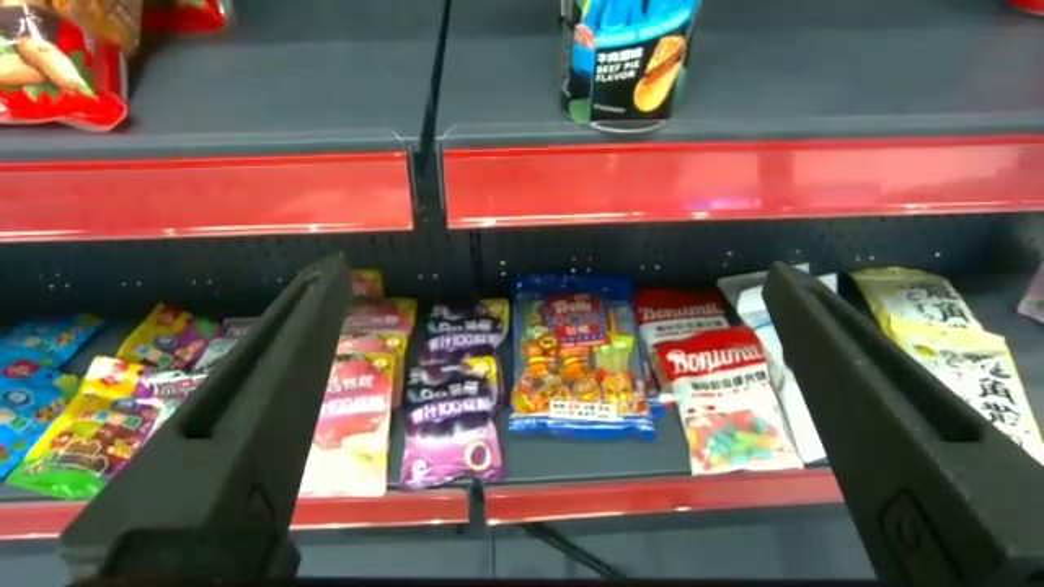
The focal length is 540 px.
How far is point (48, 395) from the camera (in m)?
0.656
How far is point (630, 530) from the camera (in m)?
0.942
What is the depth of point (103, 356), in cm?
70.2
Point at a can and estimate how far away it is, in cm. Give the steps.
Pixel: (625, 35)
Endpoints: (561, 66), (685, 66)
Span in the image = 685 - 561 = 124 px
Physical span ~ 6.2 cm
Distance from the camera = focal length * physical span / span in the image = 540 * 6.2 / 124 = 27.0 cm
